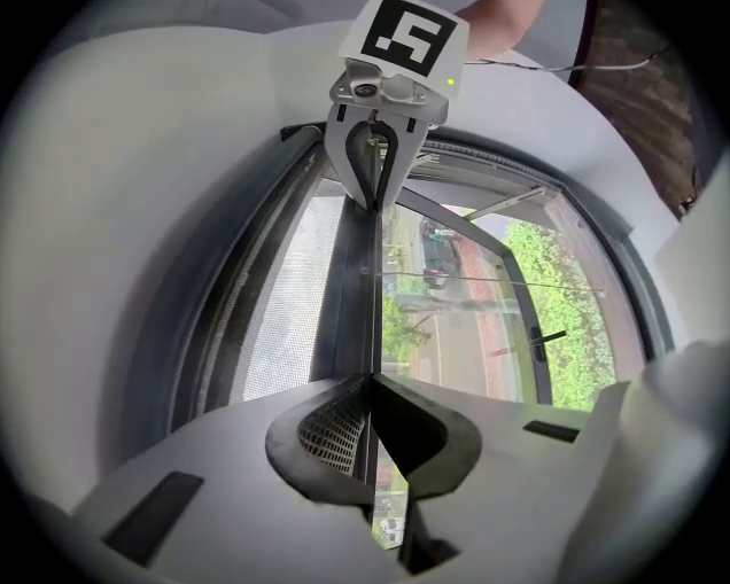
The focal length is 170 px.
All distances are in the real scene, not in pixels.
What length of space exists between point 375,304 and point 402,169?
0.431ft

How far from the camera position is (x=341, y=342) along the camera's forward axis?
0.389 ft

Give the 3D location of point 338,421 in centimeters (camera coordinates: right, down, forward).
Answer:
(-1.3, 6.1, 7.0)

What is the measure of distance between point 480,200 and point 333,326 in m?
0.62

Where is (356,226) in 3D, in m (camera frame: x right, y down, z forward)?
(-0.008, -0.063, 0.159)

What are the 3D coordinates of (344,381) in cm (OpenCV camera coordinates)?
(-1.2, 5.3, 9.6)

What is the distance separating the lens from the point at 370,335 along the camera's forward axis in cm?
12.3

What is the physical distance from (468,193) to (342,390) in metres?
0.62

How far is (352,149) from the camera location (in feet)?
0.45

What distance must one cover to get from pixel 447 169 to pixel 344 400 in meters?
0.55

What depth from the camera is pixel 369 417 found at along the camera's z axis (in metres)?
0.10

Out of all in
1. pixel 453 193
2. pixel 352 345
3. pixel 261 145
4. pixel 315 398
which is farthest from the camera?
pixel 453 193

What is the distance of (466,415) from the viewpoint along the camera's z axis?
0.168ft

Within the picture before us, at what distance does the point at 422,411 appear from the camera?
62mm

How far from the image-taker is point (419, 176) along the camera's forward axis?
0.42 meters

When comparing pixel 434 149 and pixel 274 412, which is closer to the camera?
pixel 274 412

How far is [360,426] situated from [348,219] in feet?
0.55

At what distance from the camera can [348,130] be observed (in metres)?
0.12

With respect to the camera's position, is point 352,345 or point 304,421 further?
point 352,345

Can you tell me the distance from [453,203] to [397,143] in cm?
46.6

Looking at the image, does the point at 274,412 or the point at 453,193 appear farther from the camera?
the point at 453,193

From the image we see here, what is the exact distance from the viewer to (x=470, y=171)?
37.5 centimetres

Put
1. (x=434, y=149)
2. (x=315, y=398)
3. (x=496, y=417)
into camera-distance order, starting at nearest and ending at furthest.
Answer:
(x=496, y=417)
(x=315, y=398)
(x=434, y=149)
